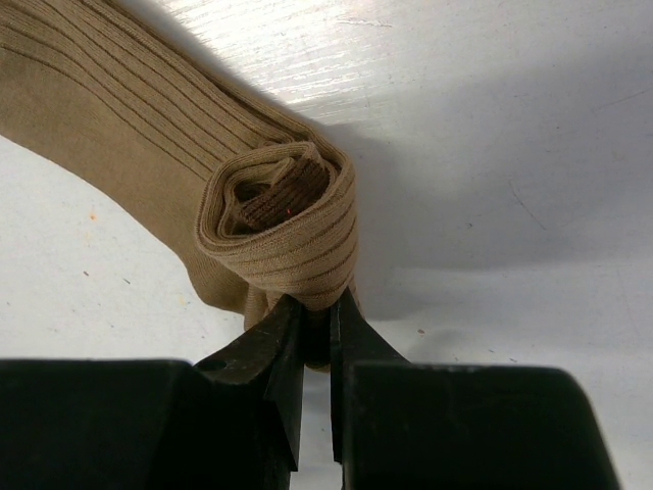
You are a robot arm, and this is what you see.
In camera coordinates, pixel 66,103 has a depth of 0.146 metres.
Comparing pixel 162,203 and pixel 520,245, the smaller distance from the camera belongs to pixel 520,245.
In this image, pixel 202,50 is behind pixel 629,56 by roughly 0.027 metres.
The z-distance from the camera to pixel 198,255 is 0.173 metres.
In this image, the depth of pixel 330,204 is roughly 0.115 metres.
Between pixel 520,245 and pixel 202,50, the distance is 0.125 metres.
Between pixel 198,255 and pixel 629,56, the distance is 0.161 metres.
